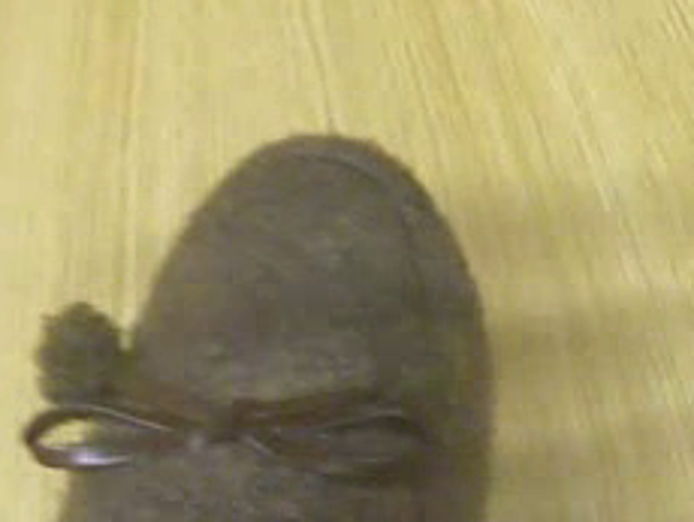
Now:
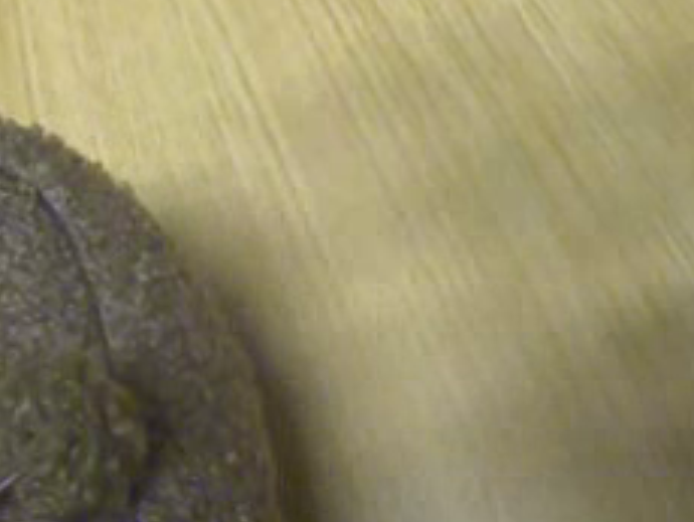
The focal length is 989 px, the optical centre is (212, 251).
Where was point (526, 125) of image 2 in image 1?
[556, 225]
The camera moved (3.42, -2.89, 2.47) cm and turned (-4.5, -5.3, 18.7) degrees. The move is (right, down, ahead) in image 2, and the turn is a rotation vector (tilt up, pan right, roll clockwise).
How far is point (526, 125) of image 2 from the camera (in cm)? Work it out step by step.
Same point in image 1: (556, 225)
Lens distortion: too large to triangulate
Depth by eye ≈ 23.8 cm
